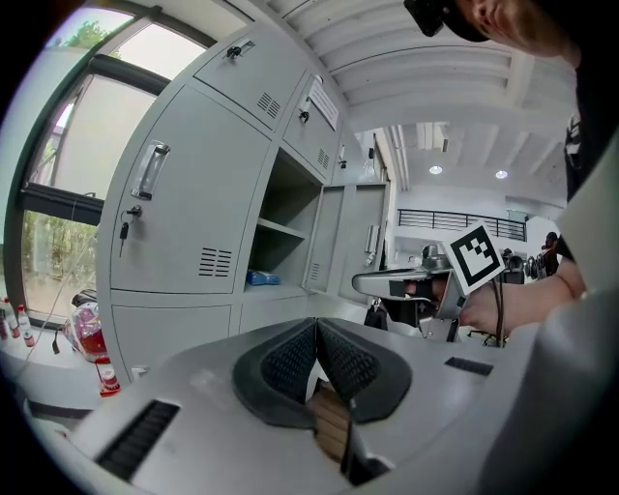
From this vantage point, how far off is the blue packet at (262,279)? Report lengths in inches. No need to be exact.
approximately 18 inches
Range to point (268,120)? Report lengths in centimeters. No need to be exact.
approximately 32 centimeters
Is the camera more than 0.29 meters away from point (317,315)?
yes
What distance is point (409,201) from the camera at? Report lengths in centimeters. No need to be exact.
approximately 608 centimeters
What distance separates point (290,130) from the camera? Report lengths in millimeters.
approximately 388 millimeters
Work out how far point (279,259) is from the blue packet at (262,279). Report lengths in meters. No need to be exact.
approximately 0.22 meters
